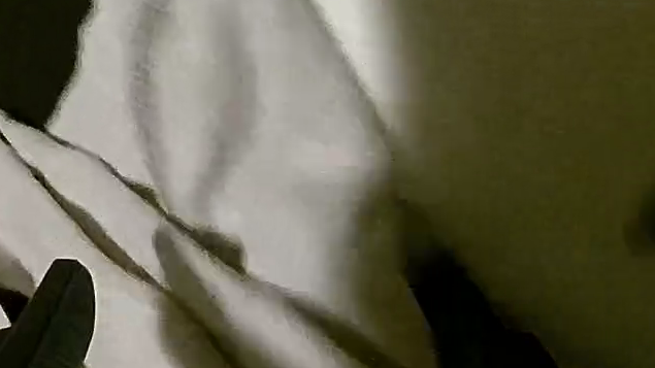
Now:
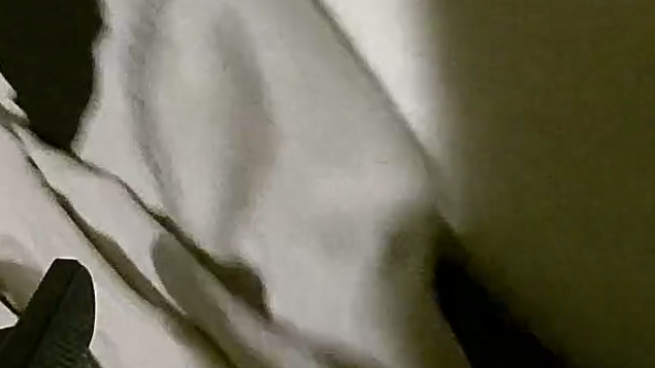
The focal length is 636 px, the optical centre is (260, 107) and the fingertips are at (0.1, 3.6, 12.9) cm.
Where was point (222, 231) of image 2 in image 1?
[203, 200]
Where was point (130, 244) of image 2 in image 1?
[107, 216]
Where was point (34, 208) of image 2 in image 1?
[2, 183]
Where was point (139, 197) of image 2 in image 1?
[117, 170]
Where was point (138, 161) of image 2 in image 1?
[122, 135]
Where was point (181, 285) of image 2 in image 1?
[159, 252]
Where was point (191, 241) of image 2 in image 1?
[168, 210]
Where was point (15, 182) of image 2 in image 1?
out of view
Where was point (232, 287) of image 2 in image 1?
[210, 251]
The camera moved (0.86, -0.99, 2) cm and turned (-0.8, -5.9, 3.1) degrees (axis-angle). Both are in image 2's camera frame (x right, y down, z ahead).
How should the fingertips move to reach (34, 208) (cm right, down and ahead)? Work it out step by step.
Match in image 1: (2, 183)
Lens distortion: too large to triangulate
Depth ≈ 25.5 cm
Right of the camera ≈ -9.6 cm
Down from the camera ≈ 4.3 cm
From the fingertips = (right, down, depth) - fingertips = (-9.6, 4.3, 25.5) - (0.1, 3.6, 12.9) = (-9.7, 0.7, 12.6) cm
Between the fingers? no
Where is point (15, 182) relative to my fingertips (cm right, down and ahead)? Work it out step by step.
Match in image 1: out of view, so can't triangulate
Depth ≈ 26.9 cm
Right of the camera ≈ -11.0 cm
Down from the camera ≈ 3.4 cm
From the fingertips = (right, down, depth) - fingertips = (-11.0, 3.4, 26.9) - (0.1, 3.6, 12.9) = (-11.1, -0.2, 14.0) cm
Between the fingers? no
